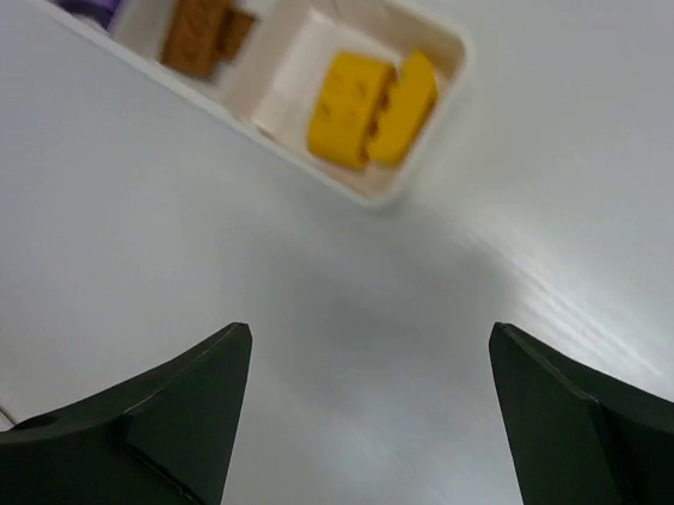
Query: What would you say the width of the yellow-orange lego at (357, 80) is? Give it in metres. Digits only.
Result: 0.034
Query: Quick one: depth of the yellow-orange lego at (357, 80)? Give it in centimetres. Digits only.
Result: 25.5
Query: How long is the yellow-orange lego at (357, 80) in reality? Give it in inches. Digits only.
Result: 2.4
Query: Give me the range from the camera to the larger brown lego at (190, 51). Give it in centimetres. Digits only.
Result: 28.6
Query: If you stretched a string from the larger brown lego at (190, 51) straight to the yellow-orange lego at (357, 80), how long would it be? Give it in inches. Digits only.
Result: 4.4
